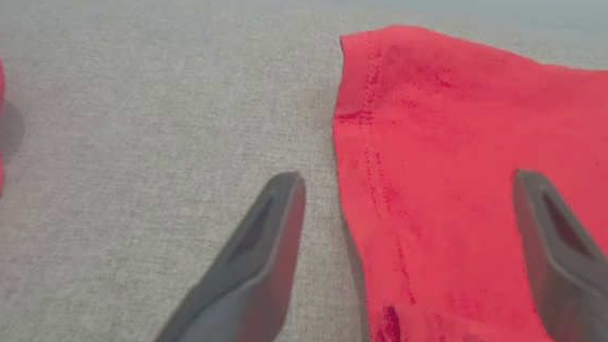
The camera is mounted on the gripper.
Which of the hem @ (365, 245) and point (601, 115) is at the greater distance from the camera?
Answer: Point (601, 115).
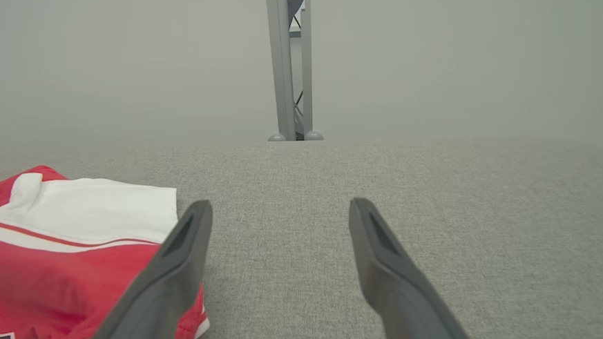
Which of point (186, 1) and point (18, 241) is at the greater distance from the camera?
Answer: Point (186, 1).
